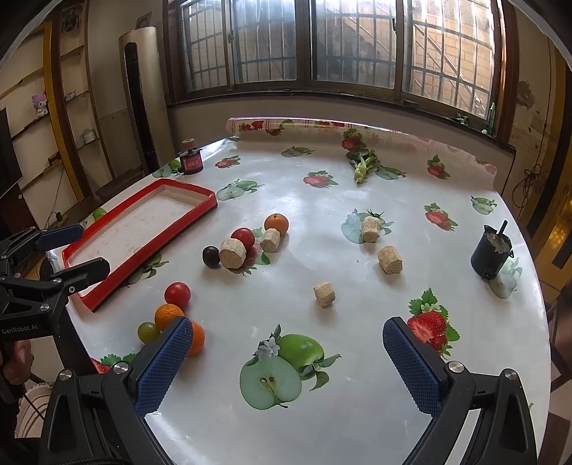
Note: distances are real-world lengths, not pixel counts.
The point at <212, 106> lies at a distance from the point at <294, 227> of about 181 cm.
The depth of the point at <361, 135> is 63 cm.
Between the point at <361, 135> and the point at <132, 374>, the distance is 72 cm.
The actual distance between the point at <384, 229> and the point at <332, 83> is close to 136 cm.
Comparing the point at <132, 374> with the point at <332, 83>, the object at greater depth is the point at <332, 83>.
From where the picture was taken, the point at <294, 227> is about 37 cm away.
